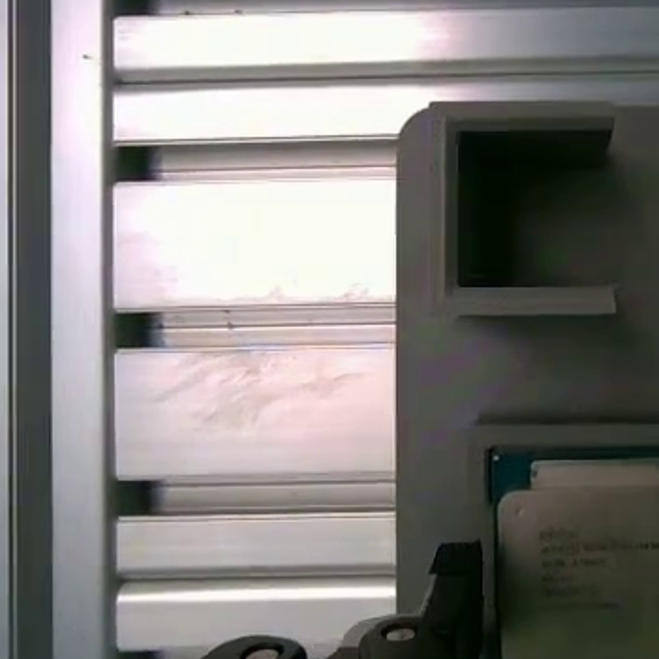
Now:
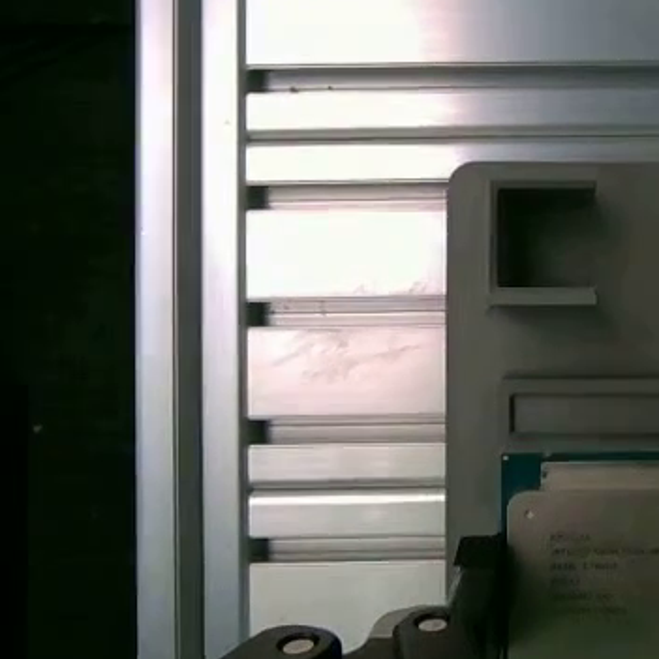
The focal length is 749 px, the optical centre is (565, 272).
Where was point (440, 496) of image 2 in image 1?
[388, 589]
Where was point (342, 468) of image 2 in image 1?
[251, 549]
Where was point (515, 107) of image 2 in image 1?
[502, 34]
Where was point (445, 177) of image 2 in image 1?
[398, 131]
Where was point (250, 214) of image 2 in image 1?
[120, 187]
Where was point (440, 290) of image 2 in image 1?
[388, 293]
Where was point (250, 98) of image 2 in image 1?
[120, 23]
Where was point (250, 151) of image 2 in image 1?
[121, 98]
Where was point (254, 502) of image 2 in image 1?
[126, 598]
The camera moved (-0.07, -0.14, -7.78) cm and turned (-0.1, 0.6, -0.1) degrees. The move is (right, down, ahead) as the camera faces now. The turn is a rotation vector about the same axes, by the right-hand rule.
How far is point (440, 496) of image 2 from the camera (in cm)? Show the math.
In image 1: (388, 589)
Lens distortion: small
Without the rotation = (388, 589) rotated by (0.1, -0.6, 0.1) degrees = (379, 588)
Shift in y = 588 - 496 = 92 px
Pixels from centre = 588 - 272 = 316 px
Depth = (focal length × move down - pixels from centre × move ahead) / shift = (749 × (-0.14) - 316 × (-7.78)) / 92 = (-104.86 - (-2458.48)) / 92 = 2353.62 / 92 = 25.6 cm
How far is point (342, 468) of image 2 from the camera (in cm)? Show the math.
In image 1: (251, 549)
Lens distortion: small
Without the rotation = (251, 549) rotated by (0.1, -0.6, 0.1) degrees = (241, 548)
Shift in x = 241 - 342 = -101 px
Pixels from centre = 241 - 565 = -324 px
Depth = (focal length × move right - pixels from centre × move ahead) / shift = (749 × (-0.07) - (-324) × (-7.78)) / (-101) = (-52.43 - 2520.72) / (-101) = -2573.15 / (-101) = 25.5 cm
